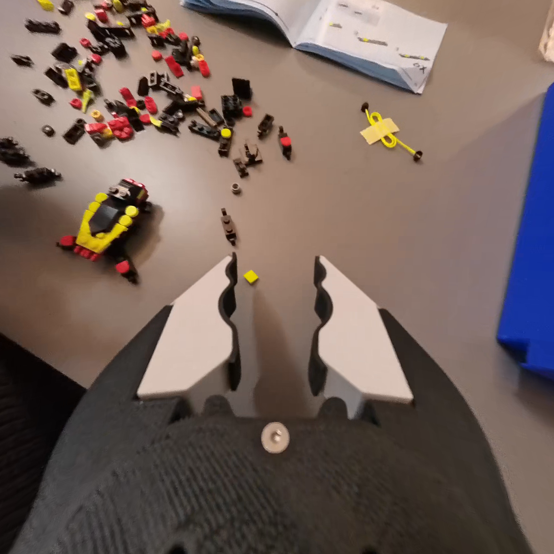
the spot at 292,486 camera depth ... 43mm
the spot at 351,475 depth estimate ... 45mm
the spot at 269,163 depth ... 201mm
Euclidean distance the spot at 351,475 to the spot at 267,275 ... 140mm
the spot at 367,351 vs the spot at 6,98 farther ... The spot at 6,98
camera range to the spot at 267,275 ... 178mm
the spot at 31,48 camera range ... 221mm
